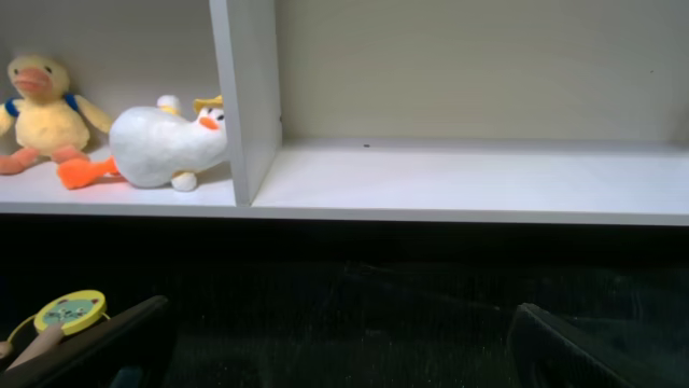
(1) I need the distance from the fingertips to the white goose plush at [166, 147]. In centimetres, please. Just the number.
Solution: 28.1
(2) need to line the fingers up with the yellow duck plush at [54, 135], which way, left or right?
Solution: left
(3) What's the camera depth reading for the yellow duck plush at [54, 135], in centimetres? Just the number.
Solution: 37.8
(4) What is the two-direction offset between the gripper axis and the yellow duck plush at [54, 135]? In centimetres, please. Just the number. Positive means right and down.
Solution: [-31.7, 4.6]
